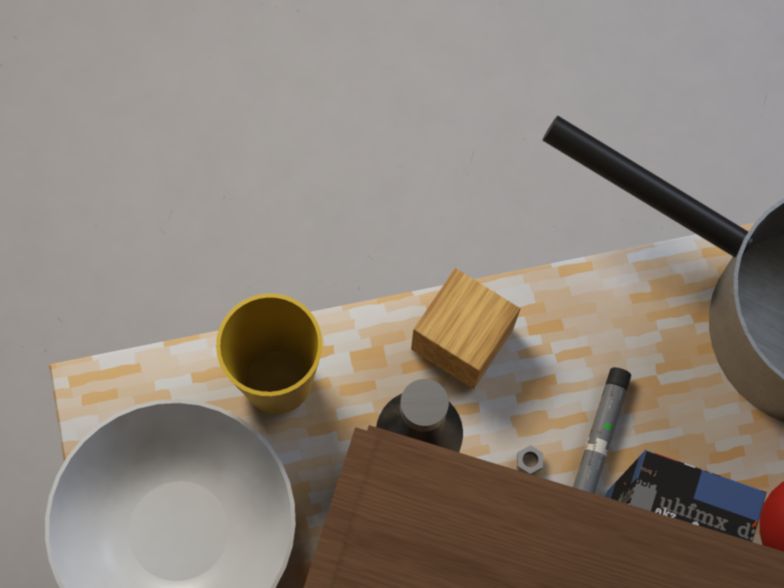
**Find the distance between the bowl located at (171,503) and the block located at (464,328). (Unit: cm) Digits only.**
26.0

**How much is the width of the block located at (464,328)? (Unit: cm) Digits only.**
6.2

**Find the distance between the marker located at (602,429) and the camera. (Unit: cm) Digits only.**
115.0

